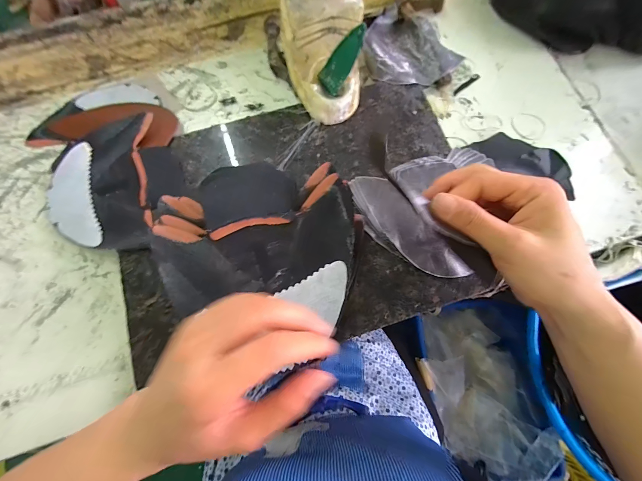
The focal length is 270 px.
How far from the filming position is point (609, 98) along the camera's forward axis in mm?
481

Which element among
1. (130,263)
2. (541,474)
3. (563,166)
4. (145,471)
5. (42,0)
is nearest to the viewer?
(145,471)

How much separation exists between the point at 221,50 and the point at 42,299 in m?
0.483

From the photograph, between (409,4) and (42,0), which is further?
(42,0)

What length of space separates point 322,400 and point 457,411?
46.9 centimetres

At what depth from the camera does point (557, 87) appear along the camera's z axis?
0.461 metres

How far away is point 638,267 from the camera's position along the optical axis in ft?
1.244

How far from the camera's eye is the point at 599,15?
47.2 cm

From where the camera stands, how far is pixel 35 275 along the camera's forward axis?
14.99 inches

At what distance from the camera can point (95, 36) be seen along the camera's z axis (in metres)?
0.416

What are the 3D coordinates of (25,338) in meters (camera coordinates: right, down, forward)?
(-0.388, 0.129, 0.358)

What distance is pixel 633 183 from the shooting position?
42.2cm

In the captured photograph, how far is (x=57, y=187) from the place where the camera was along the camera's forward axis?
390 mm

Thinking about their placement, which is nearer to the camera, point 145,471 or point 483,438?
point 145,471

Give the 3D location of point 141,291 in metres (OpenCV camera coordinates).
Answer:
(-0.231, 0.066, 0.352)

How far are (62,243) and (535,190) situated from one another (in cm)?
55.9

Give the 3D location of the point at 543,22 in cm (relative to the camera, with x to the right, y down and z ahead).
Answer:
(39.4, -38.5, 48.2)

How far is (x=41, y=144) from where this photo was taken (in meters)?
0.431

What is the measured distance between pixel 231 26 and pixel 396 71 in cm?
29.1

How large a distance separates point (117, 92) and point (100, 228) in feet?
0.818

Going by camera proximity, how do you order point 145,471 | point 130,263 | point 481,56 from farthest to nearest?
1. point 481,56
2. point 130,263
3. point 145,471

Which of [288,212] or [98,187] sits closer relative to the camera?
[288,212]

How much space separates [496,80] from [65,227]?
71.2cm
